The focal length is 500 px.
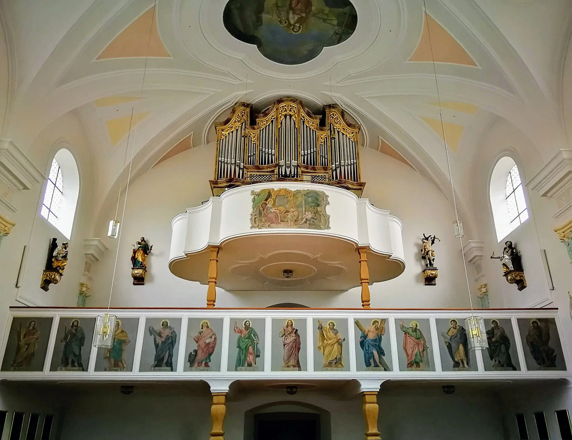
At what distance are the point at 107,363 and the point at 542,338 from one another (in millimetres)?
8934

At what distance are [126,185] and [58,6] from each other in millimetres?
6145

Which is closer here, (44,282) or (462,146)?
(44,282)

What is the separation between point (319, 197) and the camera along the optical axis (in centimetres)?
1130

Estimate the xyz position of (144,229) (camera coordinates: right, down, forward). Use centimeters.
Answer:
(-416, 29, 1469)

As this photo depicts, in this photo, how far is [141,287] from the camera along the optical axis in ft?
45.8

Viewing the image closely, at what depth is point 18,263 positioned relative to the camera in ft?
35.2

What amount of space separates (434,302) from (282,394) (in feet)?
16.1

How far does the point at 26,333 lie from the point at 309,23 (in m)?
9.39

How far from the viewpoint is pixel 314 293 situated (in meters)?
14.1

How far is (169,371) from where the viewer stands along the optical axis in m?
9.93

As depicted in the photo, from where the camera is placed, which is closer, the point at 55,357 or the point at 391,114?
the point at 55,357

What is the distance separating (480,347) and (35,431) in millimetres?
9507

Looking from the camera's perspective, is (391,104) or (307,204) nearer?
(307,204)

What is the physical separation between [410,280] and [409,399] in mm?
3220

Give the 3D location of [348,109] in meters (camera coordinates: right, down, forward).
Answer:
(1.84, -3.23, 14.68)

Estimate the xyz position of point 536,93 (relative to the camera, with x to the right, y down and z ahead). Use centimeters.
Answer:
(537, -272, 1070)

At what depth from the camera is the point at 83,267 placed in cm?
1376

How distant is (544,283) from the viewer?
36.1ft

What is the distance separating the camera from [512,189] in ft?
42.7

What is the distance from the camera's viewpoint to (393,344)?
10.2 meters
